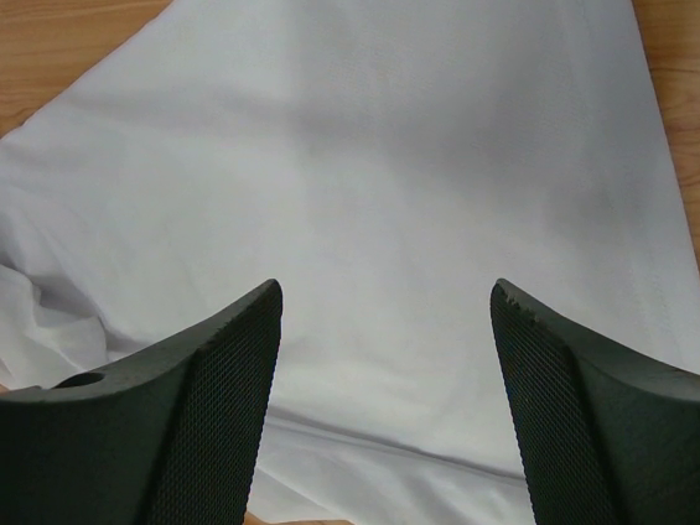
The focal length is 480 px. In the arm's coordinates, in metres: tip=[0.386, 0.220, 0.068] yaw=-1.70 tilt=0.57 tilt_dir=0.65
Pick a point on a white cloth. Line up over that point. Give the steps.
White cloth: pixel (384, 121)
Where the gripper would land: (440, 224)
Gap right in the picture ≈ -0.023 m
Gap up in the picture ≈ 0.039 m
Picture right, in the arm's axes = (cos(yaw), sin(yaw)) = (cos(-1.70), sin(-1.70)) = (-0.129, -0.992)
Picture up, in the arm's axes = (-sin(yaw), cos(yaw)) = (0.992, -0.129)
Move = gap right × picture right + gap up × picture up = -0.023 × (-0.129, -0.992) + 0.039 × (0.992, -0.129) = (0.042, 0.018) m
Goal = tip + move = (0.386, 0.220) + (0.042, 0.018) = (0.428, 0.238) m
Length of the move = √(0.042² + 0.018²) = 0.046 m
Already lined up (within 0.02 m)? 0.046 ≥ 0.02, so no
